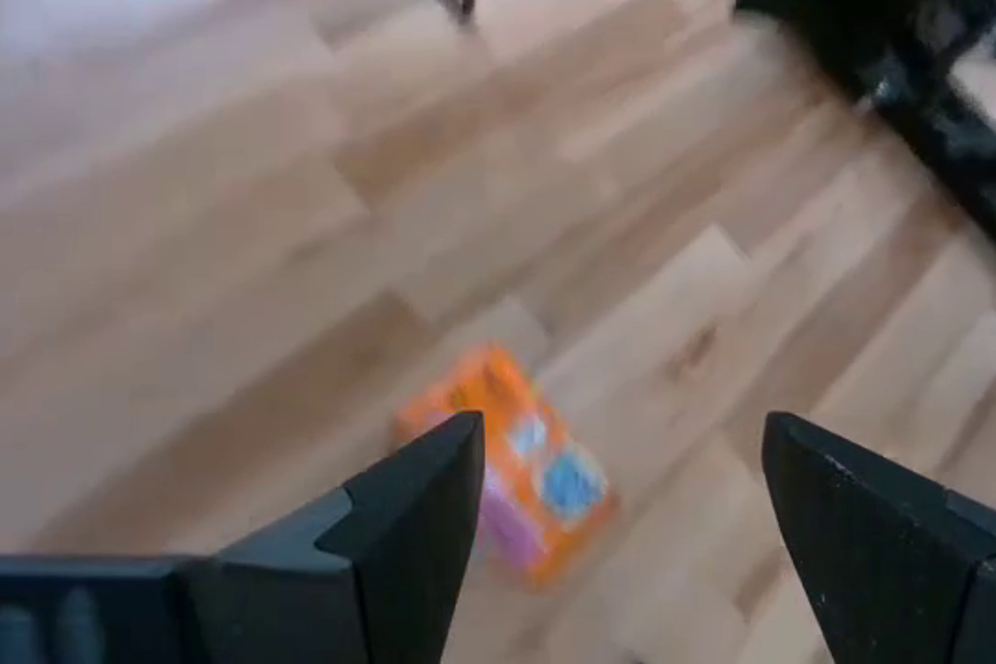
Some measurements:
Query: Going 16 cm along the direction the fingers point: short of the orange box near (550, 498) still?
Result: No
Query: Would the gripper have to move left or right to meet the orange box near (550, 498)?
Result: Left
